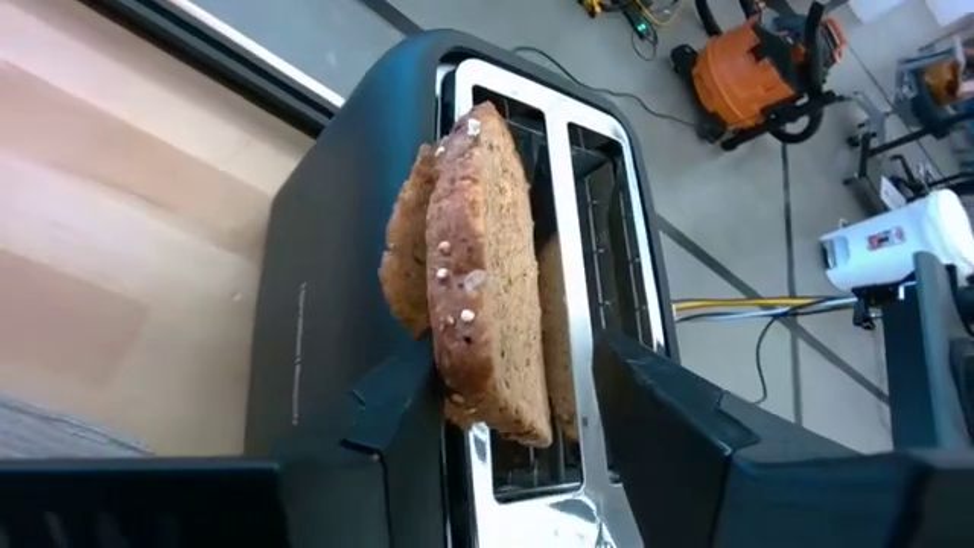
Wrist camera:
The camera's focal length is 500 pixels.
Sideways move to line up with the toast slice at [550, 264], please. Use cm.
right 1.3 cm
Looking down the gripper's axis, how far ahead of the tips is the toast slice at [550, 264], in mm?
69 mm
